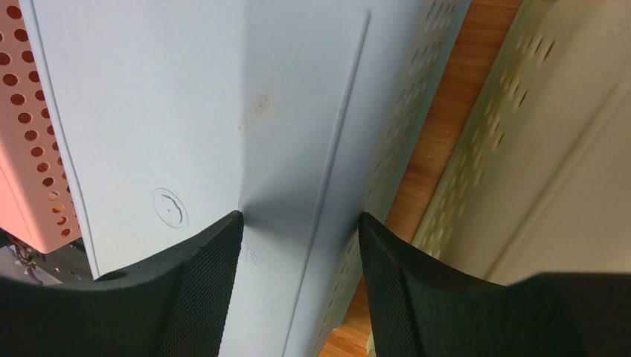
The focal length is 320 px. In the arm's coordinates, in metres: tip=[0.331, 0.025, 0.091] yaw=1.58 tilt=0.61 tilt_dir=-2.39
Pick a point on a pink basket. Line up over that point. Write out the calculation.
Pink basket: at (38, 216)
Spot straight below the gripper: (299, 218)
Offset right in the picture ≈ -0.264 m
Offset up in the picture ≈ -0.070 m
Picture right, in the arm's axes = (cos(yaw), sin(yaw)) = (cos(1.58), sin(1.58)) = (-0.009, 1.000)
Picture up, in the arm's axes = (-sin(yaw), cos(yaw)) = (-1.000, -0.009)
Move = offset right × picture right + offset up × picture up = -0.264 × (-0.009, 1.000) + (-0.070) × (-1.000, -0.009) = (0.072, -0.263) m
Target = tip + move = (0.331, 0.025) + (0.072, -0.263) = (0.403, -0.238) m
Length of the move = √(0.072² + (-0.263)²) = 0.273 m
Already lined up (within 0.02 m)? 0.273 ≥ 0.02, so no
